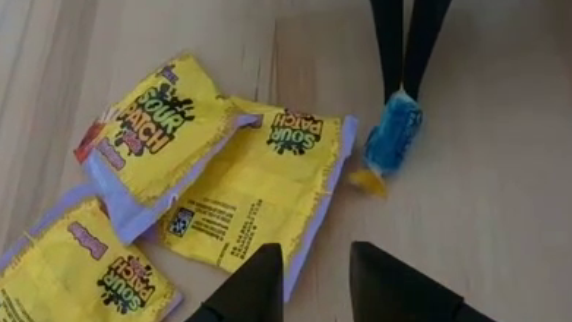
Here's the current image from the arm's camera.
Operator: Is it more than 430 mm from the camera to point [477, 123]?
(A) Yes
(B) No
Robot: B
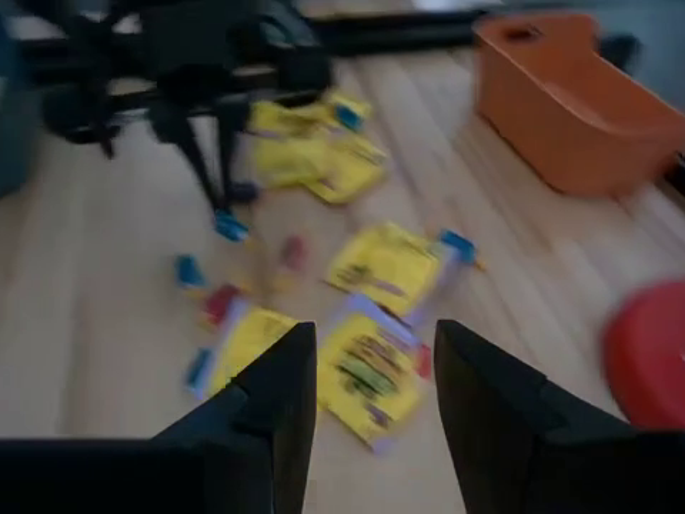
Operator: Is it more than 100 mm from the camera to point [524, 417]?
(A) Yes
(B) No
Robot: B
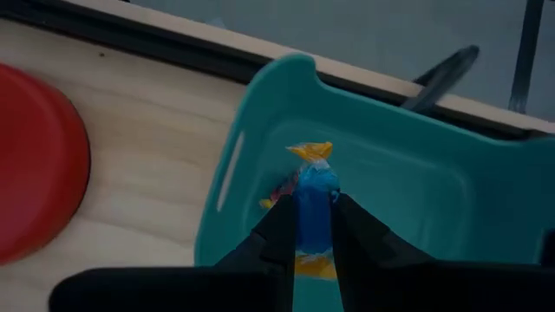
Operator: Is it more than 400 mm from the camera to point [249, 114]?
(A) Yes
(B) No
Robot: B
